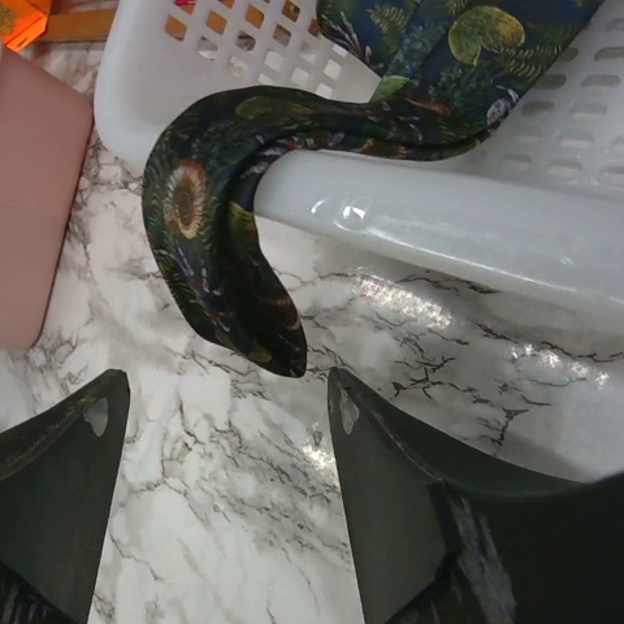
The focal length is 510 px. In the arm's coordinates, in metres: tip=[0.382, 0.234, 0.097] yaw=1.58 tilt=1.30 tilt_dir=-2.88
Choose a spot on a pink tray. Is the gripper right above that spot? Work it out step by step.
Pink tray: pixel (33, 133)
Going straight down, the gripper lands at: (367, 409)
Gap right in the picture ≈ -0.225 m
Gap up in the picture ≈ 0.222 m
Picture right, in the arm's axes = (cos(yaw), sin(yaw)) = (cos(1.58), sin(1.58)) = (-0.009, 1.000)
Picture up, in the arm's axes = (-sin(yaw), cos(yaw)) = (-1.000, -0.009)
Move = gap right · picture right + gap up · picture up = -0.225 · (-0.009, 1.000) + 0.222 · (-1.000, -0.009) = (-0.220, -0.227) m
Goal = tip + move = (0.382, 0.234) + (-0.220, -0.227) = (0.162, 0.007) m
Distance to move = √((-0.220)² + (-0.227)²) = 0.316 m
Lined up (within 0.02 m)? 0.316 ≥ 0.02, so no
